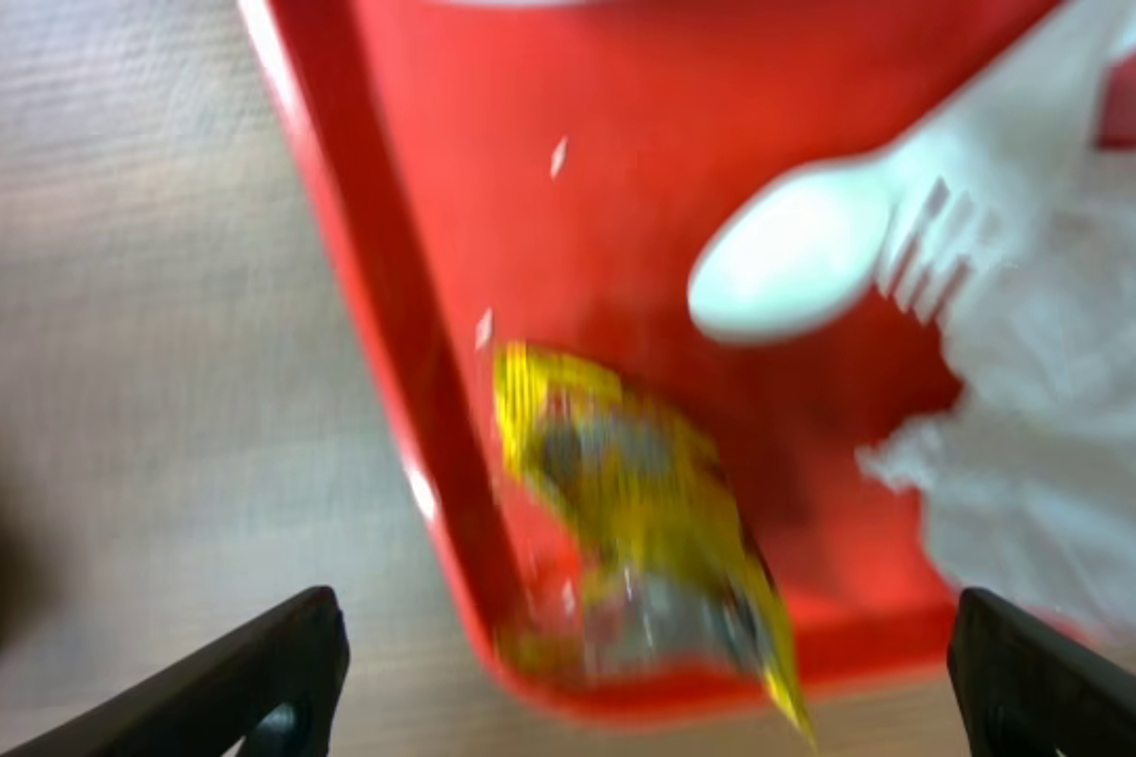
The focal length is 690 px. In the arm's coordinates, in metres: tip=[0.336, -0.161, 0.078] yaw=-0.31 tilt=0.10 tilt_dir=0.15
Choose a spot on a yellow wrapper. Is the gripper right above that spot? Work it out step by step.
Yellow wrapper: pixel (648, 518)
Where the gripper would land: (623, 404)
Offset right in the picture ≈ 0.004 m
Offset up in the picture ≈ -0.016 m
Picture right, in the arm's axes = (cos(yaw), sin(yaw)) = (cos(-0.31), sin(-0.31)) = (0.952, -0.305)
Picture up, in the arm's axes = (-sin(yaw), cos(yaw)) = (0.305, 0.952)
Move = offset right · picture right + offset up · picture up = 0.004 · (0.952, -0.305) + (-0.016) · (0.305, 0.952) = (-0.001, -0.016) m
Target = tip + move = (0.336, -0.161) + (-0.001, -0.016) = (0.335, -0.177) m
Distance to move = √((-0.001)² + (-0.016)²) = 0.016 m
Lined up (within 0.02 m)? 0.016 < 0.02, so yes
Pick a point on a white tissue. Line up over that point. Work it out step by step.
White tissue: pixel (1107, 333)
Where the gripper would land: (623, 404)
Offset right in the picture ≈ 0.097 m
Offset up in the picture ≈ 0.024 m
Picture right, in the arm's axes = (cos(yaw), sin(yaw)) = (cos(-0.31), sin(-0.31)) = (0.952, -0.305)
Picture up, in the arm's axes = (-sin(yaw), cos(yaw)) = (0.305, 0.952)
Move = offset right · picture right + offset up · picture up = 0.097 · (0.952, -0.305) + 0.024 · (0.305, 0.952) = (0.100, -0.007) m
Target = tip + move = (0.336, -0.161) + (0.100, -0.007) = (0.436, -0.168) m
Distance to move = √(0.100² + (-0.007)²) = 0.100 m
Lined up before moving (within 0.02 m)? 0.100 ≥ 0.02, so no
